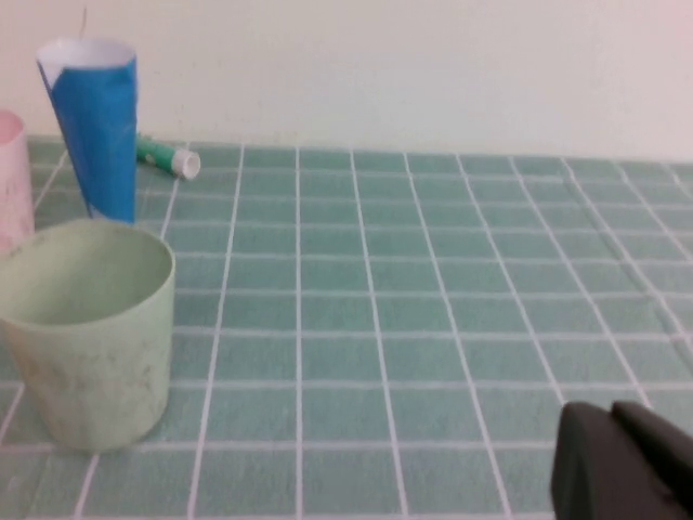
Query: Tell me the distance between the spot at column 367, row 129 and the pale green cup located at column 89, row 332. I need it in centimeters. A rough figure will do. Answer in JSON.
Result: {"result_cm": 40}
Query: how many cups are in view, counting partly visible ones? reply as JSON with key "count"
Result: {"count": 3}
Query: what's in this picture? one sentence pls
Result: A green surface with a white grid, with pale green, blue and pink cups and a small green cylinder with a whitish end on the left, a pale wall behind, and a dark gripper at the lower right.
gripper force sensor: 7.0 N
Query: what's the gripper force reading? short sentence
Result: The gripper force reads 7.0 N.
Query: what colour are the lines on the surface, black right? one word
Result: White
